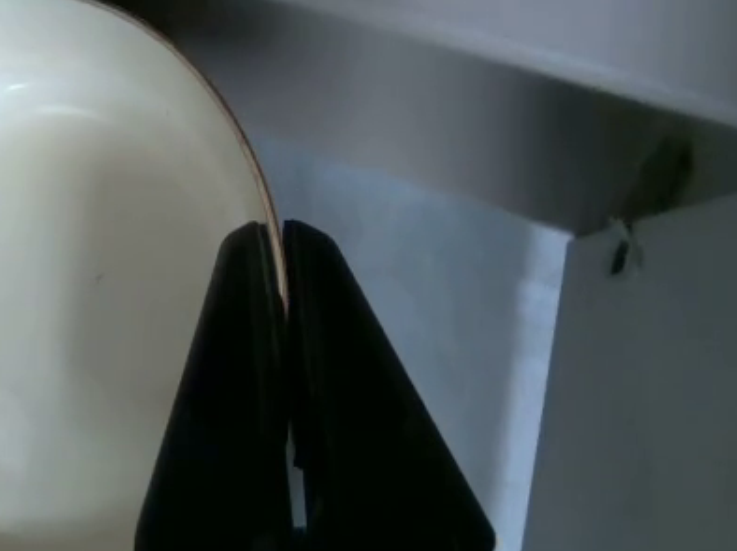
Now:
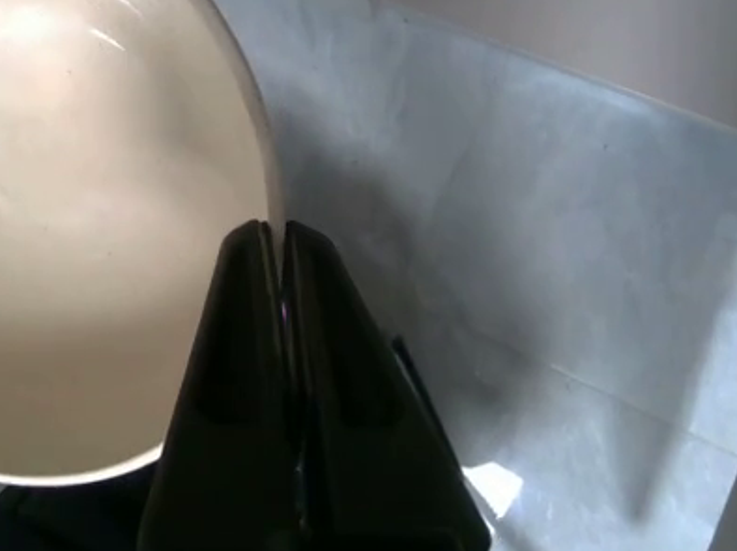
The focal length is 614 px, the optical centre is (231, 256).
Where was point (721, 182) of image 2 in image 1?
[496, 248]
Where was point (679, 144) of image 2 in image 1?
[458, 219]
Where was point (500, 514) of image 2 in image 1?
out of view
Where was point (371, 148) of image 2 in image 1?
hidden
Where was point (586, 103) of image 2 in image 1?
[379, 188]
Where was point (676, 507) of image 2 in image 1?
out of view
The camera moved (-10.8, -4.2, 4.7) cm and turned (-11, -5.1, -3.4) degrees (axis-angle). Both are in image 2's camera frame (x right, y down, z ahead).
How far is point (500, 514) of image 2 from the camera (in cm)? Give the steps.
Same point in image 1: out of view, so can't triangulate
Depth by eye ≈ 64.6 cm
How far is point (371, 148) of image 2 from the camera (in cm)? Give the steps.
Same point in image 1: hidden, so can't triangulate
Depth by eye ≈ 63.5 cm
